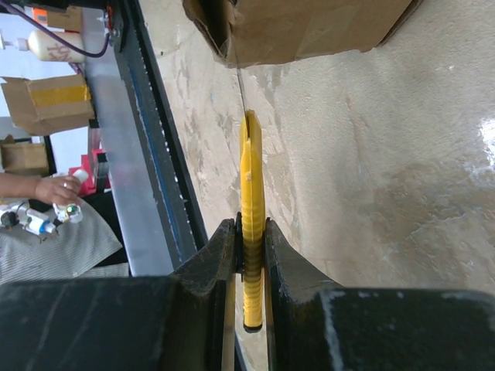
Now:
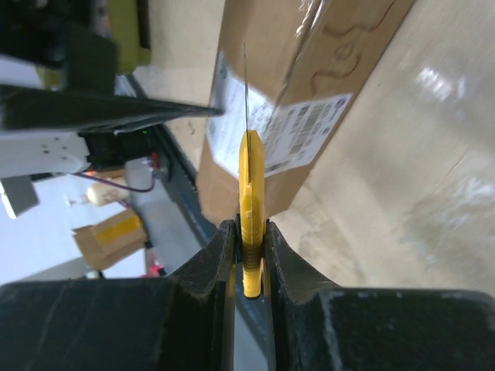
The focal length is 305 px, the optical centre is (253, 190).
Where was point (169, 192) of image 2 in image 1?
[120, 65]
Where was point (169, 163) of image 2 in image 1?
[124, 26]
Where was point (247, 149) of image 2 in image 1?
moved
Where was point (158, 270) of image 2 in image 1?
[99, 155]
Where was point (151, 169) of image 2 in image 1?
[107, 31]
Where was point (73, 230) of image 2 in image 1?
[3, 78]
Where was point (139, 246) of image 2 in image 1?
[83, 123]
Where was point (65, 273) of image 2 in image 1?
[7, 129]
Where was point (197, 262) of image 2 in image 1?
on the gripper
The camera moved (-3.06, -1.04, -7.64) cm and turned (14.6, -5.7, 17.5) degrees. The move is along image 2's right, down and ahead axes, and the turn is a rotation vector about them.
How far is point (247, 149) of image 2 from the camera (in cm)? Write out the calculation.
In image 1: it moved, so can't triangulate
Depth ~ 10.1 cm
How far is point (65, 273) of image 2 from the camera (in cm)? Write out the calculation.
In image 1: (7, 129)
Lens distortion: small
Corrected for the turn = (7, 129) rotated by (-14.6, 5.7, -17.5) degrees = (56, 276)
Parallax in x = 56 - 65 = -9 px, too small to triangulate
Depth ~ 239.3 cm
